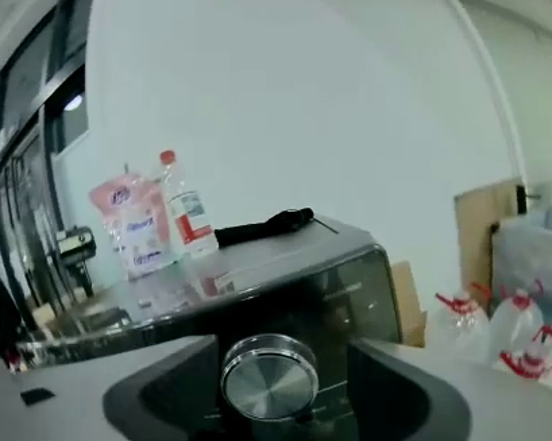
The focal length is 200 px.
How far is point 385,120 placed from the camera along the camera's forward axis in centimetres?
80.9

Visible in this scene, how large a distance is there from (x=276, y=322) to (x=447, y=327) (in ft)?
3.162

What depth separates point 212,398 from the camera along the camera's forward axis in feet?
0.228

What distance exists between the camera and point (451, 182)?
0.818m

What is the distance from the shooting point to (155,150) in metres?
0.871

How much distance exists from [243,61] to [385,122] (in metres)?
0.693

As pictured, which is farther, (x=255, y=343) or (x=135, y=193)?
(x=135, y=193)

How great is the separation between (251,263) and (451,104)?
1.273m

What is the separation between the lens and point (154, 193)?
1.420 feet

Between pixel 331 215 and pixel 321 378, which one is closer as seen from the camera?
pixel 321 378

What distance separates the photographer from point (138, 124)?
0.865 metres

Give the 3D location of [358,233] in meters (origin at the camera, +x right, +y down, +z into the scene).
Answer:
(0.068, 0.010, 0.161)

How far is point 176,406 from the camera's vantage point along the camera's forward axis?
50mm

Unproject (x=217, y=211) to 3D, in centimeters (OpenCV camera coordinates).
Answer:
(-25.6, -4.4, 88.1)

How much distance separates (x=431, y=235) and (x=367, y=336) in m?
1.002

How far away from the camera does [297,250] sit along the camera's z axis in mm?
182

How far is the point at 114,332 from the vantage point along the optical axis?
119 millimetres

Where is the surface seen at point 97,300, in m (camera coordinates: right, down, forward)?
(-0.360, 0.151, 0.313)

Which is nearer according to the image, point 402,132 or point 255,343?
point 255,343

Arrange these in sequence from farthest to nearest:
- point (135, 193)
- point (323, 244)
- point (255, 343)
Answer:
1. point (135, 193)
2. point (323, 244)
3. point (255, 343)

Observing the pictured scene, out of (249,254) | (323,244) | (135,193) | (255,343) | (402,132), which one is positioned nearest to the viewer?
(255,343)

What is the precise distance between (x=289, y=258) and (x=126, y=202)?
469 mm

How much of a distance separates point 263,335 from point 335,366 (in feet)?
0.190
